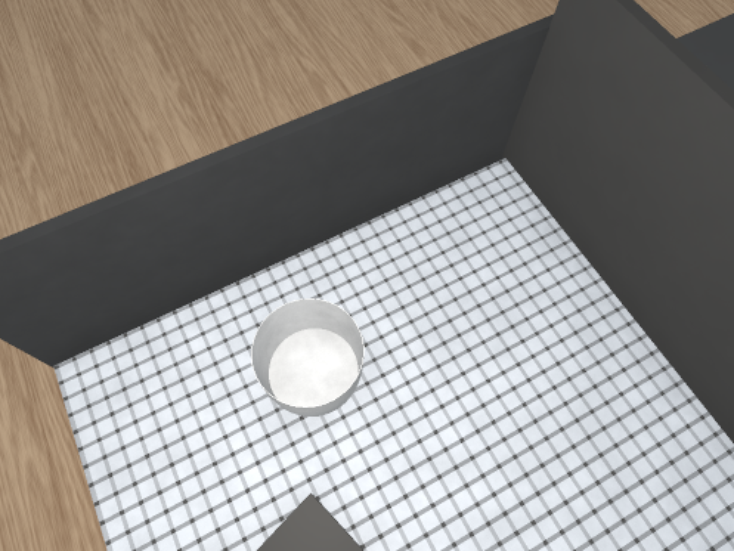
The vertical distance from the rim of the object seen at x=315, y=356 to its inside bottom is 0.112 m.
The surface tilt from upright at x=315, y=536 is 90 deg.
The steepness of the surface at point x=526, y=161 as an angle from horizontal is 90 deg.
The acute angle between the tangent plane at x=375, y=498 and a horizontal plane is 0 deg.
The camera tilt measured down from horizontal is 65 deg.
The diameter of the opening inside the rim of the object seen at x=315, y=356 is 0.168 m.
